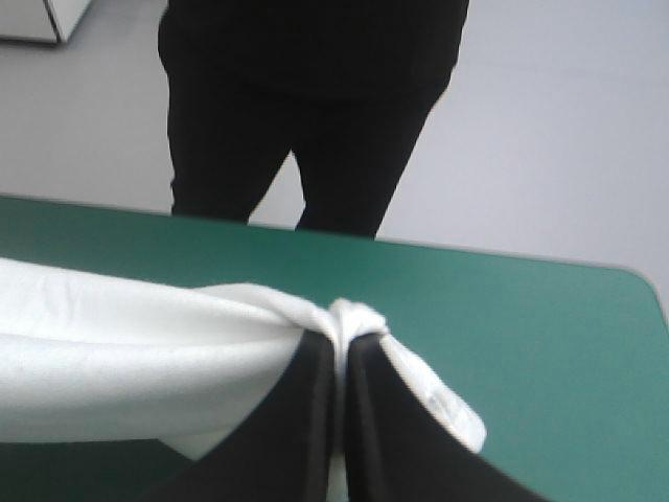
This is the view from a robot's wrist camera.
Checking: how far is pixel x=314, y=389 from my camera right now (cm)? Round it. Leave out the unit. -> 9
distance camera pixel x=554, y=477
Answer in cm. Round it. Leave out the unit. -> 43
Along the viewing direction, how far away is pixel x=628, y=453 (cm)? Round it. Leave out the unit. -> 45
